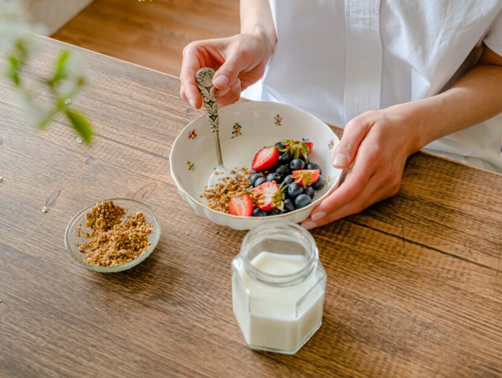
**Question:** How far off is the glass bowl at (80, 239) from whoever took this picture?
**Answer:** Its depth is about 77.0 centimetres.

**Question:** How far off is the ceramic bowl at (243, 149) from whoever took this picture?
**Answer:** Its depth is about 89.2 centimetres.

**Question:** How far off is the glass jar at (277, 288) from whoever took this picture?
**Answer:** Its depth is about 65.6 centimetres.

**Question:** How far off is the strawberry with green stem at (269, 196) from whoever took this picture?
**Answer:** Its depth is about 78.9 centimetres.

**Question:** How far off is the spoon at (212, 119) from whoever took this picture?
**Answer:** Its depth is about 86.2 centimetres.

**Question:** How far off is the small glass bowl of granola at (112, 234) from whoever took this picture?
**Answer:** Its depth is about 76.9 centimetres.

